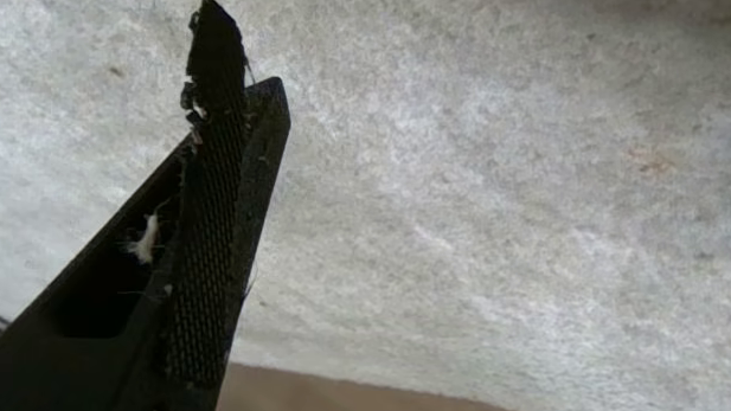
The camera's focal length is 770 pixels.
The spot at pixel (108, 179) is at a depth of 38 centimetres.
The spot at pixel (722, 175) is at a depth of 18 centimetres.
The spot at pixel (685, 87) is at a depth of 16 centimetres.
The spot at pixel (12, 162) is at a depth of 42 centimetres.
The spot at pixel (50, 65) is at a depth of 30 centimetres.
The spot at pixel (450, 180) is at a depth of 23 centimetres.
